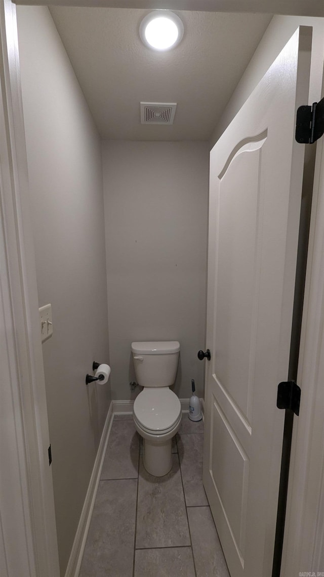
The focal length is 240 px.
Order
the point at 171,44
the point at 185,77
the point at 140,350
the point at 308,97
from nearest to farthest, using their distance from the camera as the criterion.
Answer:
the point at 308,97
the point at 171,44
the point at 185,77
the point at 140,350

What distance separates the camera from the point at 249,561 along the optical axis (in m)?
0.85

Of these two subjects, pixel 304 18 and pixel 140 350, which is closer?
pixel 304 18

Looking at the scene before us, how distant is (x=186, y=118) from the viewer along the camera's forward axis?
1595 mm

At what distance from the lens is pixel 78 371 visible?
1.18 metres

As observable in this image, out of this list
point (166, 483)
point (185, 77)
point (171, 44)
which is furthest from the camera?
point (166, 483)

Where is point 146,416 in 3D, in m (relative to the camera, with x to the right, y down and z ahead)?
(-0.10, 0.83, 1.53)

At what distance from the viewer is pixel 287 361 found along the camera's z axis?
673 millimetres

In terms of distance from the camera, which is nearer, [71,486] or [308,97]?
[308,97]

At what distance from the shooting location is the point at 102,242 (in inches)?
72.8

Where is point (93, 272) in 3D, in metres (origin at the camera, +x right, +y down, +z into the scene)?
(-0.46, -0.11, 1.57)

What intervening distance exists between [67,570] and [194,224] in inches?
83.0

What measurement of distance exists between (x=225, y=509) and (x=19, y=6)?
204cm

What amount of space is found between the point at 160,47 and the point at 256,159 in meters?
0.75

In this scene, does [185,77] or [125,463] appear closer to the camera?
[185,77]

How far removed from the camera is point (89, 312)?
4.69 ft

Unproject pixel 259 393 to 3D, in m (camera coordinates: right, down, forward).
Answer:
(0.32, 0.34, 0.77)

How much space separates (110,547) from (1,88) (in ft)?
6.04

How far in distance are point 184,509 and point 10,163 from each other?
5.98ft

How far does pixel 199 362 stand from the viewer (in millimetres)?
2166

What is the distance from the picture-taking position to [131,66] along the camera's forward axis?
116 centimetres

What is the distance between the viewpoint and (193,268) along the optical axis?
2.05 metres

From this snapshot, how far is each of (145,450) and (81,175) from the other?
175 centimetres
